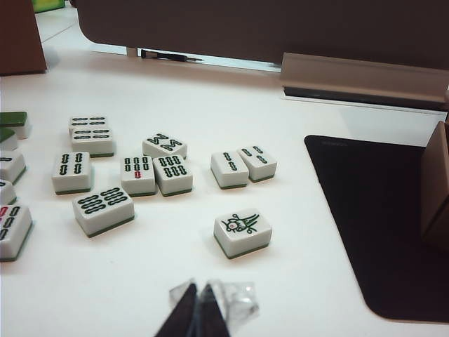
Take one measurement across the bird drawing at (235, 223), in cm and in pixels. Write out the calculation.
Actual size ~ 2.8 cm
Edges: (224, 223), (255, 223)
Size in pixels = 255 - 224 = 31 px
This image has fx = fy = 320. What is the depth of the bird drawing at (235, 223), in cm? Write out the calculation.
Depth = focal length * actual size / size in pixels = 320 * 2.8 / 31 = 28.9 cm
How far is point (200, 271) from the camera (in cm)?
26.1
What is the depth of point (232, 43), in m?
0.680
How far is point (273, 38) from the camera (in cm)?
67.1
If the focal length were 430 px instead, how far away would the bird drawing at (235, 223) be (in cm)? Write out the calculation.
Depth = focal length * actual size / size in pixels = 430 * 2.8 / 31 = 38.8 cm
